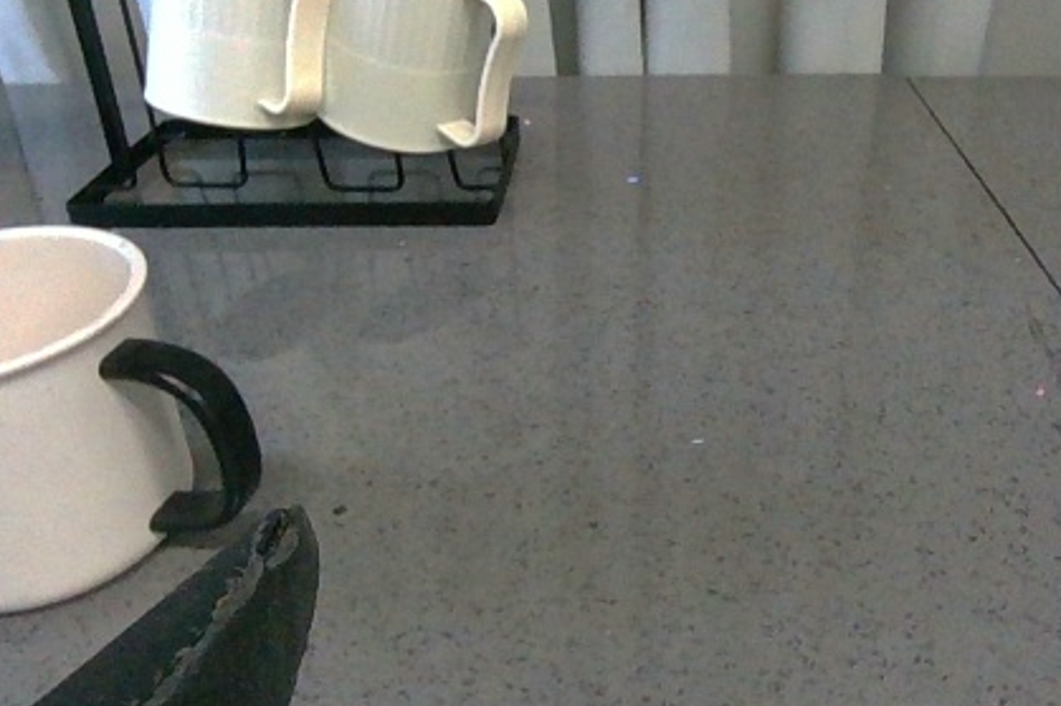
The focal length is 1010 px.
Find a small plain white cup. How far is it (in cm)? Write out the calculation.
Location: (426, 29)
Opposite edges: (330, 20), (525, 31)
Apparent span = √((525 - 330)² + (31 - 20)²) = 195 px
Real span ≈ 8.7 cm
Distance from the camera = focal length × real span / apparent span = 1010 × 8.7 / 195 = 45.1 cm
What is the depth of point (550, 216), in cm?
52.8
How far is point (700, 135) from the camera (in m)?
0.626
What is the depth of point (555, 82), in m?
0.723
